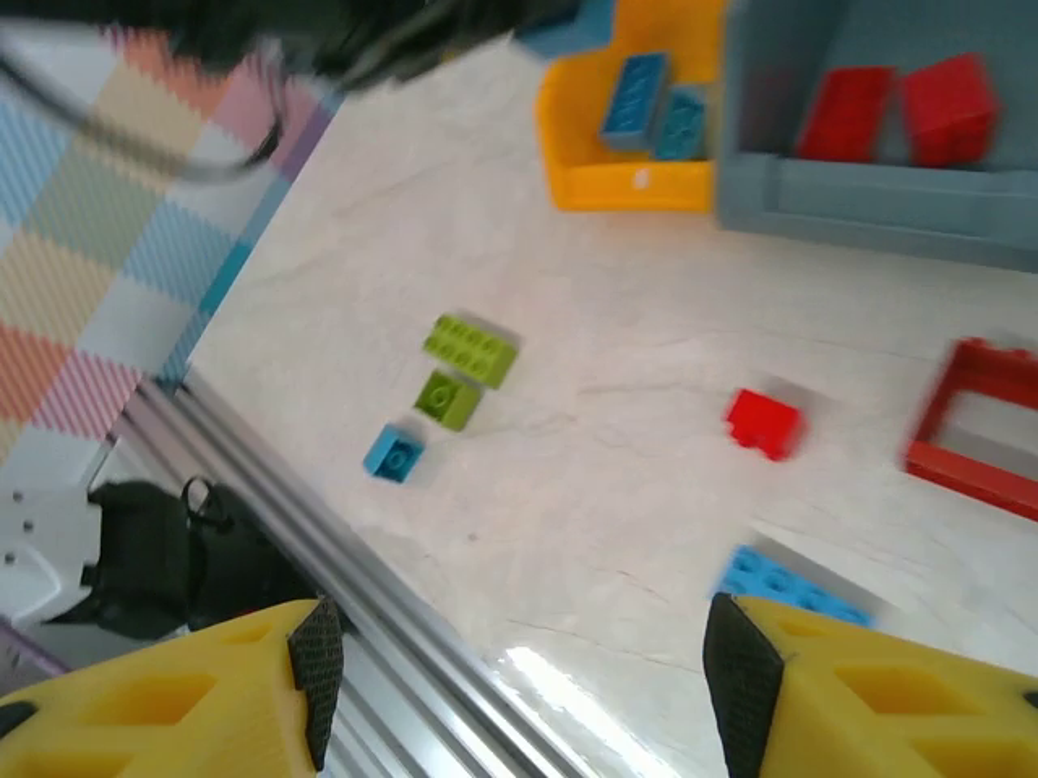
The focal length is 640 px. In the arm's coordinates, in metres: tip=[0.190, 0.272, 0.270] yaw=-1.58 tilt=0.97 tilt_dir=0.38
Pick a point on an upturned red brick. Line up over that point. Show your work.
Upturned red brick: at (982, 428)
Spot straight below the gripper: (784, 652)
Error right in the picture ~ 0.101 m
Error up in the picture ~ 0.092 m
Picture right, in the arm's axes = (cos(yaw), sin(yaw)) = (cos(-1.58), sin(-1.58)) = (-0.009, -1.000)
Picture up, in the arm's axes = (-sin(yaw), cos(yaw)) = (1.000, -0.009)
Move = error right * picture right + error up * picture up = 0.101 * (-0.009, -1.000) + 0.092 * (1.000, -0.009) = (0.091, -0.102) m
New position = tip + move = (0.190, 0.272) + (0.091, -0.102) = (0.281, 0.170) m
Distance to move = sqrt(0.091**2 + (-0.102)**2) = 0.137 m
Lined up already (within 0.02 m)? 0.137 >= 0.02, so no
